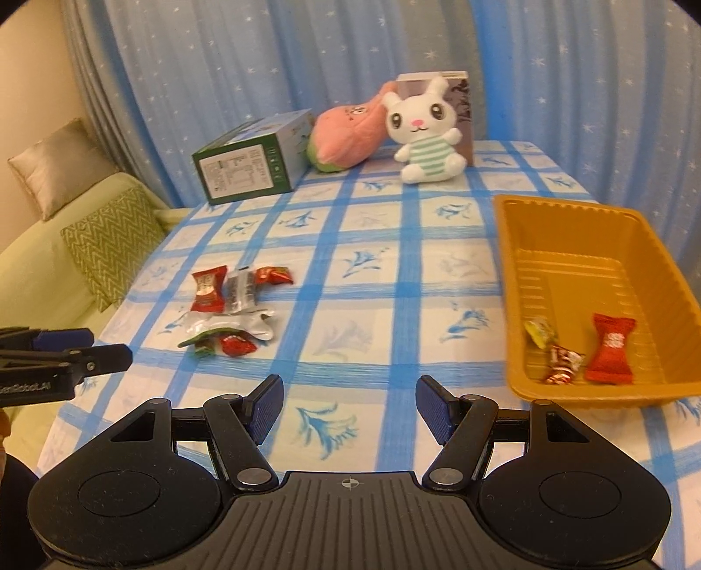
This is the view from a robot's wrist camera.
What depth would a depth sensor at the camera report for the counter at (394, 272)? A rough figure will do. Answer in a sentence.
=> I'd estimate 39 cm.
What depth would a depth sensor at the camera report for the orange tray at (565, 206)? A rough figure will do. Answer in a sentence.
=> I'd estimate 33 cm.
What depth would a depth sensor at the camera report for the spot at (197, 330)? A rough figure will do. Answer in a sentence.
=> I'd estimate 35 cm.
